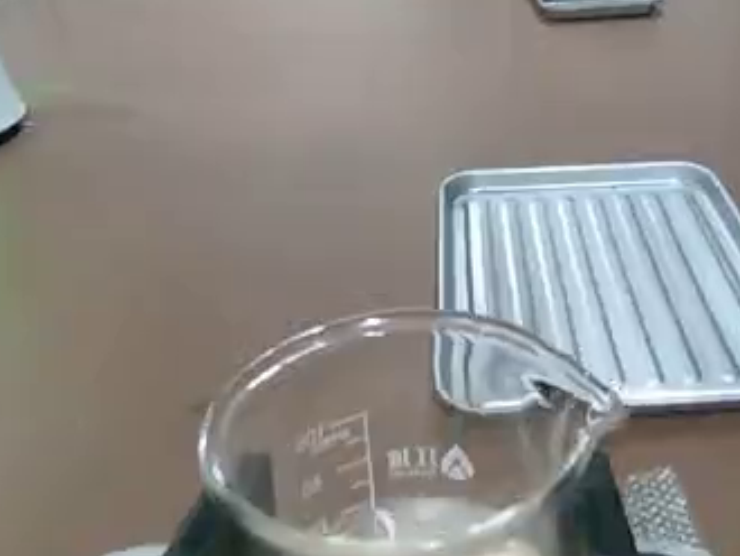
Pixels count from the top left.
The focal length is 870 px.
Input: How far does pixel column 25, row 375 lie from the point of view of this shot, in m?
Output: 0.504 m
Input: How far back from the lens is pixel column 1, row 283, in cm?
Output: 59.0 cm
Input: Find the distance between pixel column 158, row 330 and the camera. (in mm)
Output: 527 mm
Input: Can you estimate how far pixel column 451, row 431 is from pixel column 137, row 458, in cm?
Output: 29.1 cm
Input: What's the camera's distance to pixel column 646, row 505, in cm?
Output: 36.9 cm
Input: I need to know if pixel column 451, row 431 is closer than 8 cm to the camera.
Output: no
